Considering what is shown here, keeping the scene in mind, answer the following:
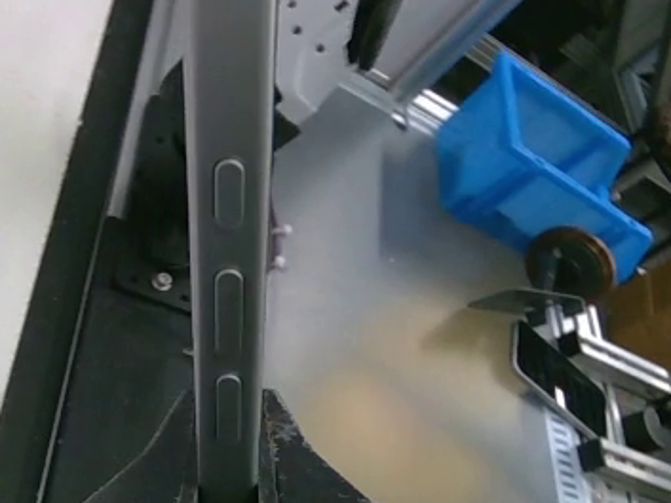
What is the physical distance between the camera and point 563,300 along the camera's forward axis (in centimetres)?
77.0

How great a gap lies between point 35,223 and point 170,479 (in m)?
0.45

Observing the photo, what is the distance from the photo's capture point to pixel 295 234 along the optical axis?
656 mm

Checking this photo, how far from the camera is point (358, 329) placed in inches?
25.35

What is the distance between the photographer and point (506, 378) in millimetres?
743

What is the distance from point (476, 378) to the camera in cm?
71.4

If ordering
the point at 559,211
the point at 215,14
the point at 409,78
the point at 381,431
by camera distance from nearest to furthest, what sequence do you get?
the point at 215,14
the point at 381,431
the point at 559,211
the point at 409,78

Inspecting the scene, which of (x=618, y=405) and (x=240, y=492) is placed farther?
(x=618, y=405)

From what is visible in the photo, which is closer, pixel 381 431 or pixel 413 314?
pixel 381 431

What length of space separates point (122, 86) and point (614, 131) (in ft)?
1.88

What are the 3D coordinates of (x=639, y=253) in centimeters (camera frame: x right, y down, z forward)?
(31.6, 0.4, 82.9)

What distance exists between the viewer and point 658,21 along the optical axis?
9.732ft

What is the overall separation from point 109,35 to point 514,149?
385 mm

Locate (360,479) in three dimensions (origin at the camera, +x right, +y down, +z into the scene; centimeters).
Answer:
(1.9, 17.3, 55.9)

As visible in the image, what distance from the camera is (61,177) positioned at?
529 mm

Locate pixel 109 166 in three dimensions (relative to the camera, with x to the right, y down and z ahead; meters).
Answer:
(-0.174, -0.066, 0.565)

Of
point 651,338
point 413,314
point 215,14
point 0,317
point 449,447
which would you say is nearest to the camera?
point 215,14

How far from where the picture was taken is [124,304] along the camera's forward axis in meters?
0.50

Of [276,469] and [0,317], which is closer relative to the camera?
[276,469]

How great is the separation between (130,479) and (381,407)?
1.751 ft

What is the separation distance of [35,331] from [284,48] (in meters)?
0.24

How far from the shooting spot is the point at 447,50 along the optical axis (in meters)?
0.84

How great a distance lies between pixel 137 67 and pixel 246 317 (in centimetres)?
59.9
